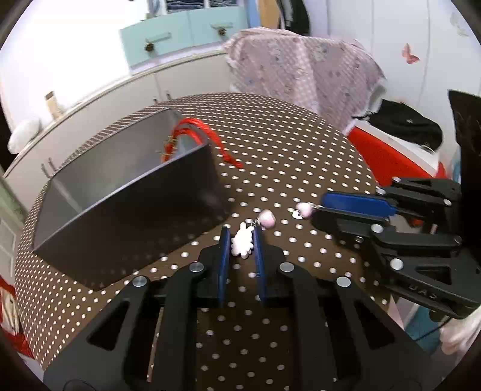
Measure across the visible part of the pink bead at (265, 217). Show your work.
Physical span ≈ 1.4 cm
Edge pixels: (261, 212), (272, 227)
Span in the image = √((272 − 261)² + (227 − 212)²) = 19 px
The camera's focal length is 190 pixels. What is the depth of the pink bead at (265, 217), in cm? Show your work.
Depth = focal length × physical span / span in the image = 190 × 1.4 / 19 = 14.0 cm
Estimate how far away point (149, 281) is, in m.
0.066
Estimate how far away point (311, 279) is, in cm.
6.7
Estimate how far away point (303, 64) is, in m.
0.568
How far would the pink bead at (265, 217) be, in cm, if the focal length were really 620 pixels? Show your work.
Depth = focal length × physical span / span in the image = 620 × 1.4 / 19 = 45.7 cm
